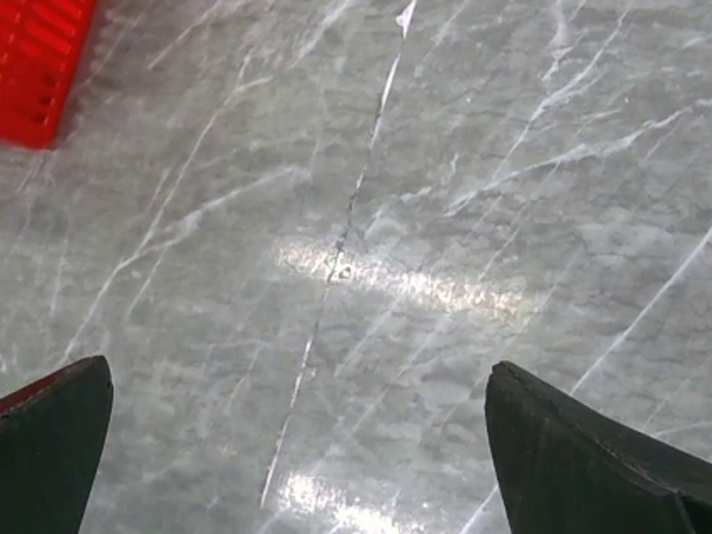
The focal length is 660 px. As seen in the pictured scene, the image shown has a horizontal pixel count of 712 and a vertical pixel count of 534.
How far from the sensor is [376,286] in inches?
14.91

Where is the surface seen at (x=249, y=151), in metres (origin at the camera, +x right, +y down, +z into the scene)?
(-0.071, -0.076, 0.431)

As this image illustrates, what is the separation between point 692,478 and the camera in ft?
0.276

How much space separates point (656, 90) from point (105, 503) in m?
0.409

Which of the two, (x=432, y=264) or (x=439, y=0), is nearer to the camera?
(x=432, y=264)

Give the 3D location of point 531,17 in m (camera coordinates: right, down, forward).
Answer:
(0.097, -0.139, 0.377)

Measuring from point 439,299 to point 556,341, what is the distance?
0.065 m

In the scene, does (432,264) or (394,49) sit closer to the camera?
(432,264)

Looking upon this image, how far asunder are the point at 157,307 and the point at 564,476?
371 millimetres

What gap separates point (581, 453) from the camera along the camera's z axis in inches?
3.79

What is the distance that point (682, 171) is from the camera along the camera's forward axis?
33.1 centimetres

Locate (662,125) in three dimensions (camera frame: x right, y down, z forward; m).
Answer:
(0.153, -0.070, 0.339)

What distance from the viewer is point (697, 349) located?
1.025 feet

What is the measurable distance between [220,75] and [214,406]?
0.224m

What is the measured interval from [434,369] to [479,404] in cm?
3.0

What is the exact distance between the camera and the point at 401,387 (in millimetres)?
361

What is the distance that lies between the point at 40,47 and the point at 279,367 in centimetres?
29.4

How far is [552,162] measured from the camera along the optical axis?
35.6cm

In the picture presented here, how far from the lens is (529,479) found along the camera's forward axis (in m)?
0.119

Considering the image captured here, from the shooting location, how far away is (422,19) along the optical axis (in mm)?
403

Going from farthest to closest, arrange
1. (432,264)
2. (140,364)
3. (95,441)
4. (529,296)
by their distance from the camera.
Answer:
(140,364), (432,264), (529,296), (95,441)

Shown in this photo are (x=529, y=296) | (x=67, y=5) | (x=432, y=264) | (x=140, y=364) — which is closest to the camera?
(x=529, y=296)

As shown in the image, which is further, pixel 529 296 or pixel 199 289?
pixel 199 289
